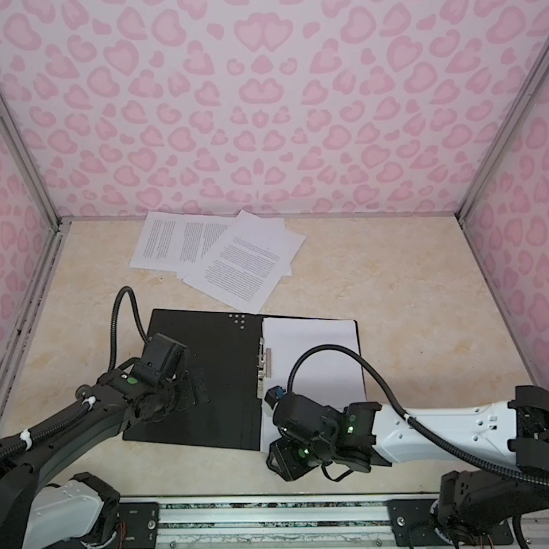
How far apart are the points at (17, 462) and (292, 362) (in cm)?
46.7
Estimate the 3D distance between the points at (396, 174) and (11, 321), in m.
1.07
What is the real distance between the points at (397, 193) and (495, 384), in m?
0.55
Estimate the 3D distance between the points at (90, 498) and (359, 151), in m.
0.95
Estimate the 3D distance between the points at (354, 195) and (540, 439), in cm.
81.2
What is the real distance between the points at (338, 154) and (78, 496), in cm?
92.6
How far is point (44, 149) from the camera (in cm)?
109.2
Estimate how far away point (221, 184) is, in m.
1.19
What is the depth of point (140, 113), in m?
1.02
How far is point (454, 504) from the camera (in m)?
0.64
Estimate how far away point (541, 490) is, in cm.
44.4
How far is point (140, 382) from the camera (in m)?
0.64
